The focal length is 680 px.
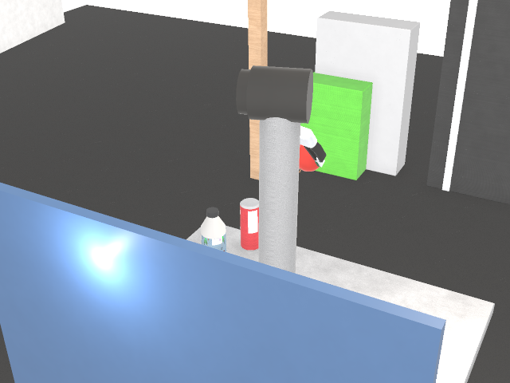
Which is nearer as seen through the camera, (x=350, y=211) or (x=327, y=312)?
(x=327, y=312)

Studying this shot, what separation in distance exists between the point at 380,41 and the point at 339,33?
0.233m

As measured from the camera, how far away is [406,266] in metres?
3.162

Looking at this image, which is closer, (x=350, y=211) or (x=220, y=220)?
(x=220, y=220)

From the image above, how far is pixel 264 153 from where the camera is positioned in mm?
1108

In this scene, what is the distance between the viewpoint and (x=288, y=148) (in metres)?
1.094

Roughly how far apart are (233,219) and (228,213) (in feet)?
0.204

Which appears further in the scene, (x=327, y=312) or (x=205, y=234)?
(x=205, y=234)

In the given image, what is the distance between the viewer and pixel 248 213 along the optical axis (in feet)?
5.642

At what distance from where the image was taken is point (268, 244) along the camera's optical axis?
1.171 meters

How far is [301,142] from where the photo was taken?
1.420m

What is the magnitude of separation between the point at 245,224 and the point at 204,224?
12.4cm

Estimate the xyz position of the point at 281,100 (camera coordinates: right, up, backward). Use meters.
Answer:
(0.041, 0.139, -1.046)

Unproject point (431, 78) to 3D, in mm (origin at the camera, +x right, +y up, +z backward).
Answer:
(1379, 881, -5326)

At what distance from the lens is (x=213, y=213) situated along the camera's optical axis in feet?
5.403

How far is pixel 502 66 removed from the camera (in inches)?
131.37

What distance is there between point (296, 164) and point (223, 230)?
58.5 cm
